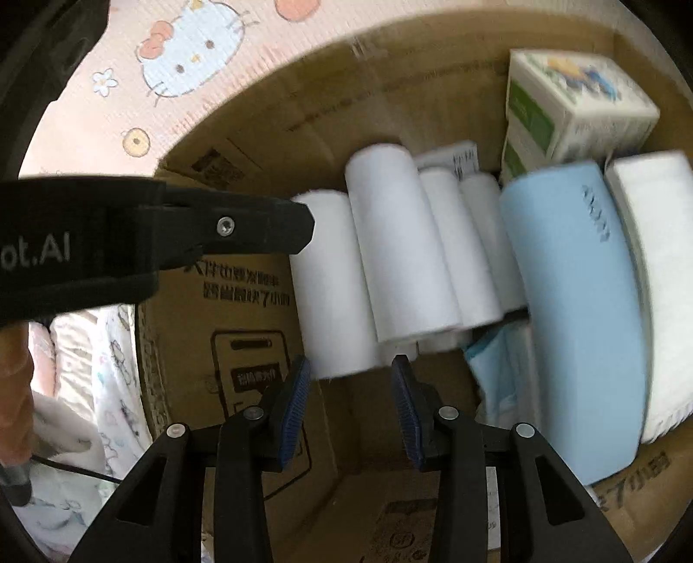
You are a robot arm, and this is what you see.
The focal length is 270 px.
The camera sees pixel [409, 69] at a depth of 8 cm.
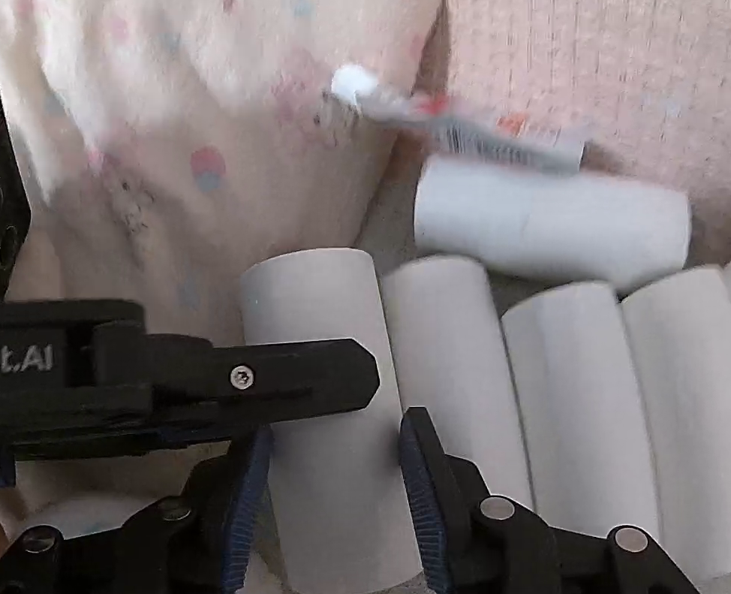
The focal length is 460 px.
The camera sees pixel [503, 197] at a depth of 15 cm.
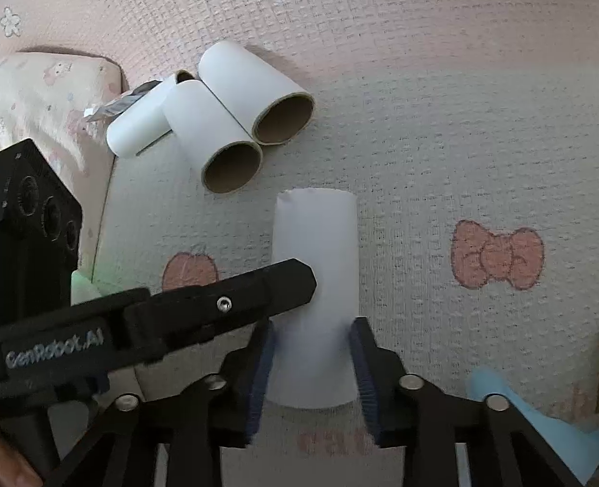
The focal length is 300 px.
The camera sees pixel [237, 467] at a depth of 16 cm.
